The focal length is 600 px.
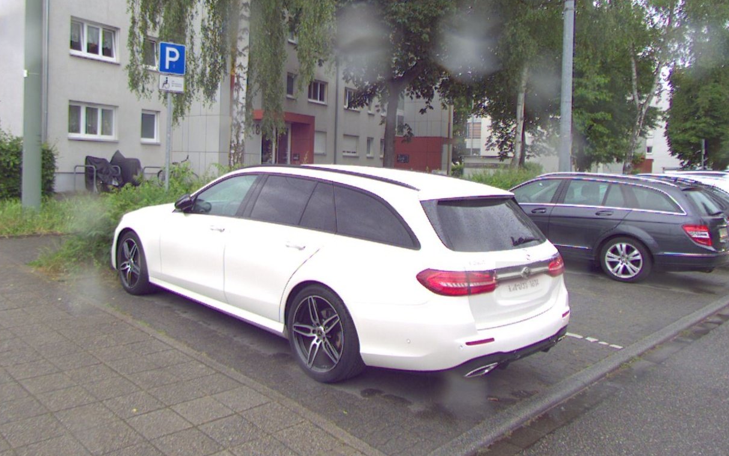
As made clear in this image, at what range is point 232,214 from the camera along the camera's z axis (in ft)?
17.2

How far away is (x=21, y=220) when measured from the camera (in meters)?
9.33

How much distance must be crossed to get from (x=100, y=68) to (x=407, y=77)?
1194 centimetres

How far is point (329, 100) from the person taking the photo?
107ft

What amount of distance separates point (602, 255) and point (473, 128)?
5750 cm

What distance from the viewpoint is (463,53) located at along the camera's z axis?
1010 inches

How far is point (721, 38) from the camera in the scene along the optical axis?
29814 millimetres

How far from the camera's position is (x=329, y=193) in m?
4.48

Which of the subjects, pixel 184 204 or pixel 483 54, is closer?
pixel 184 204

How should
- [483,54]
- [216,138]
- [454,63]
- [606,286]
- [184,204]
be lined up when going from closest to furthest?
1. [184,204]
2. [606,286]
3. [216,138]
4. [483,54]
5. [454,63]

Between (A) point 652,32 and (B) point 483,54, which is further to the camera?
(A) point 652,32

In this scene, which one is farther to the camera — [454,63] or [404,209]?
[454,63]

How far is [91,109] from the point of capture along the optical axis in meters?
19.3

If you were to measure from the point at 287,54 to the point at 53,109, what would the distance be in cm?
812

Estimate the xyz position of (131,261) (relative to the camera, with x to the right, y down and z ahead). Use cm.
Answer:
(-256, 36, 629)

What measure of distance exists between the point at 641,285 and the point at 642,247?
55 cm

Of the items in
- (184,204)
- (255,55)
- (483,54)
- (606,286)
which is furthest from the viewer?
(483,54)

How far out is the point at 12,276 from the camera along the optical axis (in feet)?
20.7

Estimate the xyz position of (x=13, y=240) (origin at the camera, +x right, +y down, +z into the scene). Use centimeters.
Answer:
(-534, 20, 850)

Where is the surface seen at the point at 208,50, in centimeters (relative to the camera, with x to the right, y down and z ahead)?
(-367, -400, 1340)

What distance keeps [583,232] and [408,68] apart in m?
16.5

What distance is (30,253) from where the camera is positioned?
7630mm

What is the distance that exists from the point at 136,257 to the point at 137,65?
21.6 ft
